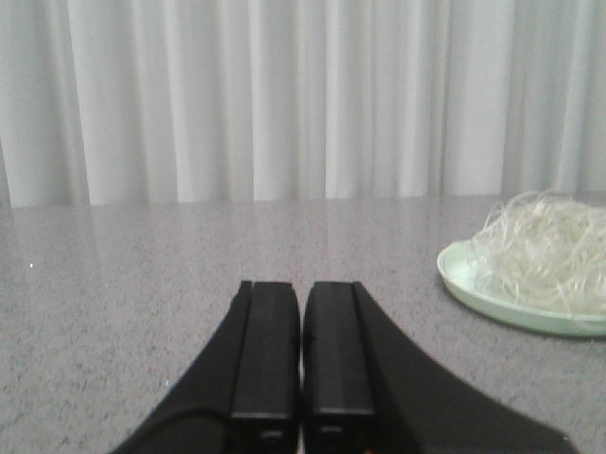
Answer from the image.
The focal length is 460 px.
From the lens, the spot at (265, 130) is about 79 cm away.
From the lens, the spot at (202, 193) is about 82 cm away.
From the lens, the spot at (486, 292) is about 40 cm away.
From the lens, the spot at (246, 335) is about 9 cm away.
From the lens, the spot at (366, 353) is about 9 cm away.
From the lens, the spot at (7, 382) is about 31 cm away.
